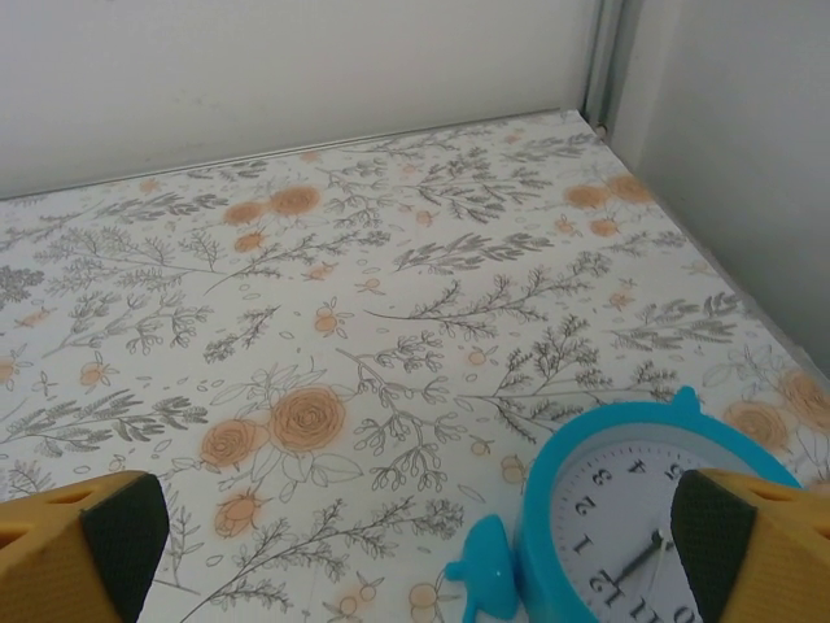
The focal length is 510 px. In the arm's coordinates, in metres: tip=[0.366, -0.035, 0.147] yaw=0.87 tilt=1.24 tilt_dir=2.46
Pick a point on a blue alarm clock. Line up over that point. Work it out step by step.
Blue alarm clock: at (650, 518)
Going straight down, the gripper lands: below the image
Offset right in the image ≈ 0.079 m
Offset up in the image ≈ 0.038 m
Image right, in the arm's axes = (cos(yaw), sin(yaw)) = (cos(0.87), sin(0.87)) = (0.645, 0.764)
Image up, in the arm's axes = (-sin(yaw), cos(yaw)) = (-0.764, 0.645)
Move = offset right × image right + offset up × image up = 0.079 × (0.645, 0.764) + 0.038 × (-0.764, 0.645) = (0.022, 0.085) m
Goal = tip + move = (0.366, -0.035) + (0.022, 0.085) = (0.388, 0.050) m
Length of the move = √(0.022² + 0.085²) = 0.088 m
Lined up to begin with (within 0.02 m)? 0.088 ≥ 0.02, so no
